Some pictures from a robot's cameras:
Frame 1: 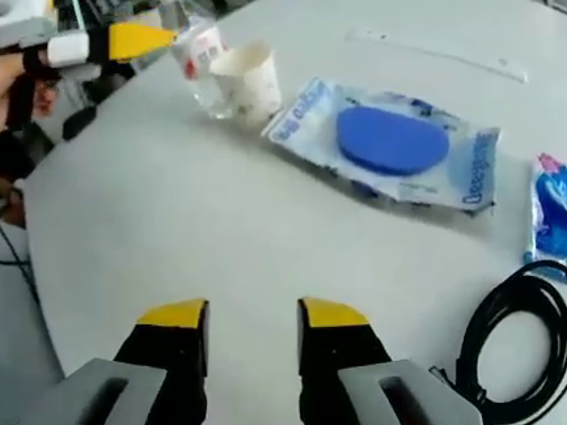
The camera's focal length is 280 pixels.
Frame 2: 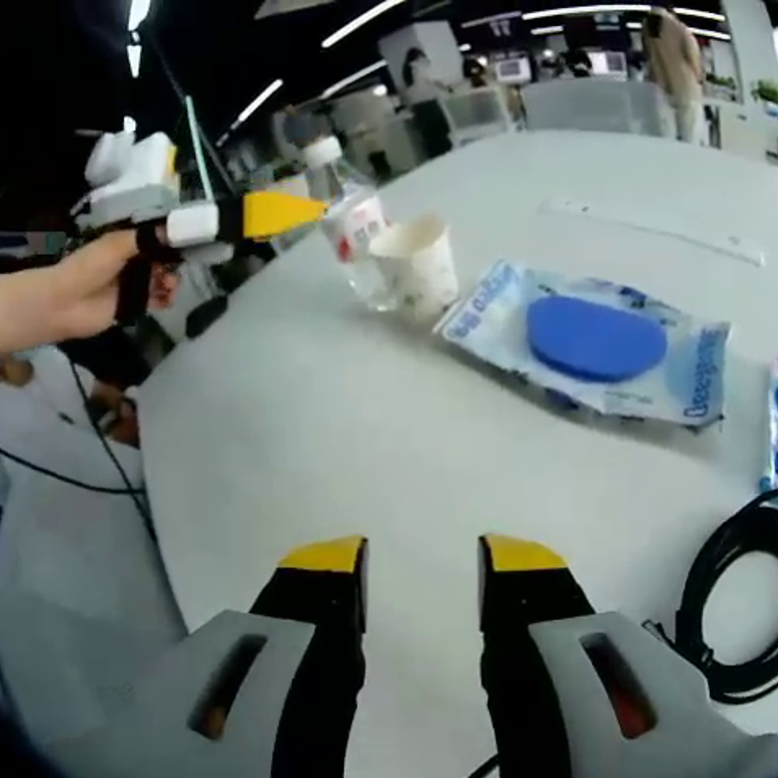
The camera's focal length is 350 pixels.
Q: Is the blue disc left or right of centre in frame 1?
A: Right
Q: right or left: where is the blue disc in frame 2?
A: Right
